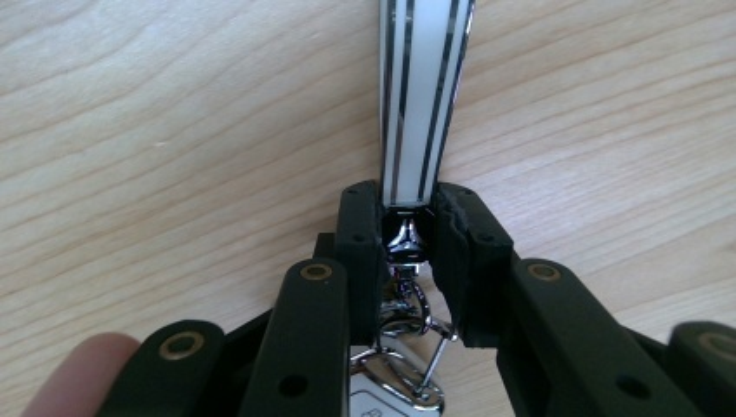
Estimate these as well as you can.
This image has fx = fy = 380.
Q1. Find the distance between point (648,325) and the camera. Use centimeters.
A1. 13.2

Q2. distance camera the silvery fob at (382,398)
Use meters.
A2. 0.096

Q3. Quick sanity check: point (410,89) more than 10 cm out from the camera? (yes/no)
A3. no

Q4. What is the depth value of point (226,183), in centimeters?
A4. 10.2

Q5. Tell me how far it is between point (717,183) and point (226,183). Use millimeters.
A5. 146

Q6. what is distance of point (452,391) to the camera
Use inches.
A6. 5.3

